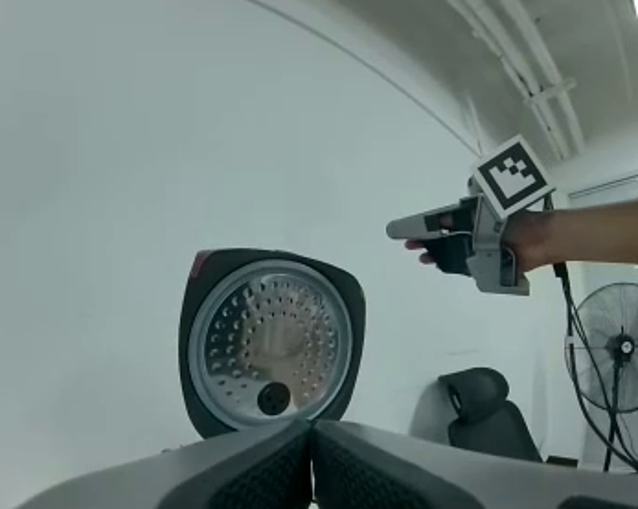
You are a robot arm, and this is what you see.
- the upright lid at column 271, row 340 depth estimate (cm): 34.4
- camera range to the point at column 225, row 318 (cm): 31.5
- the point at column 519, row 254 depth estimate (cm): 27.1
